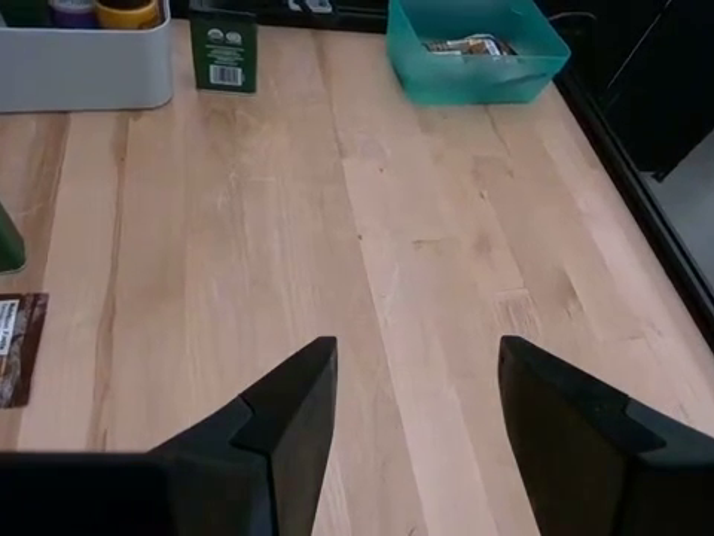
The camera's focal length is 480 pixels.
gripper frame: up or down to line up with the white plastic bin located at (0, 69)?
Move the gripper up.

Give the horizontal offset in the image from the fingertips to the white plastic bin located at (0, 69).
30.0 centimeters to the left, more or less.

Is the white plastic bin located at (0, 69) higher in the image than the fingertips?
Yes.

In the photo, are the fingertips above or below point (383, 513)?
In the photo, the fingertips are above point (383, 513).

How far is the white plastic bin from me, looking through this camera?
The white plastic bin sits about 36.8 centimeters away.

